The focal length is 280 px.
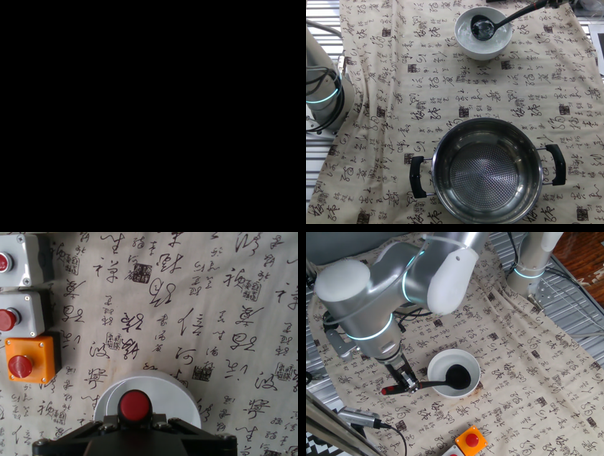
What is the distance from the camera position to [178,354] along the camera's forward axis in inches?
20.05

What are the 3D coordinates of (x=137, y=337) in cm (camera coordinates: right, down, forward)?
(-2.1, -1.2, 50.7)

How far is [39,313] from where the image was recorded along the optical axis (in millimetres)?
465

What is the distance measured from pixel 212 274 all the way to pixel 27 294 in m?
0.30

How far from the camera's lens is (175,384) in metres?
0.45

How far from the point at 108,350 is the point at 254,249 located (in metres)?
0.30

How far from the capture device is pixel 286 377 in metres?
0.50

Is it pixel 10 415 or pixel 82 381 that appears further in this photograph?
pixel 10 415

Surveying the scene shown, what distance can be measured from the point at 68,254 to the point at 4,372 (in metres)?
0.27

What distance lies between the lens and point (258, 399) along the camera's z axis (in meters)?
0.52

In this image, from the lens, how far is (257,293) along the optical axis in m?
0.46

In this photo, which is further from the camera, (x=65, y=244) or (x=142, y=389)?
(x=142, y=389)

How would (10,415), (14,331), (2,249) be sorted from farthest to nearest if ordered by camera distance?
1. (10,415)
2. (14,331)
3. (2,249)

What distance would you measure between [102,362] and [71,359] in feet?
0.20

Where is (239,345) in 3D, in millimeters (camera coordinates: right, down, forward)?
(156, 2, 493)

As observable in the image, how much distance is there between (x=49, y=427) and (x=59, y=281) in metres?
0.30

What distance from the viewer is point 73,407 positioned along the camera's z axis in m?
0.57

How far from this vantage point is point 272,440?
21.42 inches

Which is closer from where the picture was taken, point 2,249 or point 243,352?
point 2,249

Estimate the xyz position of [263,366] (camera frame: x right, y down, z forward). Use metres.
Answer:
(0.200, 0.040, 0.499)

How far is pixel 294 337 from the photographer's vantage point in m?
0.48

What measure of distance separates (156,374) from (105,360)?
11.8cm

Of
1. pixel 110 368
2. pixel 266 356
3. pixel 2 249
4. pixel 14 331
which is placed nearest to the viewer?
pixel 2 249
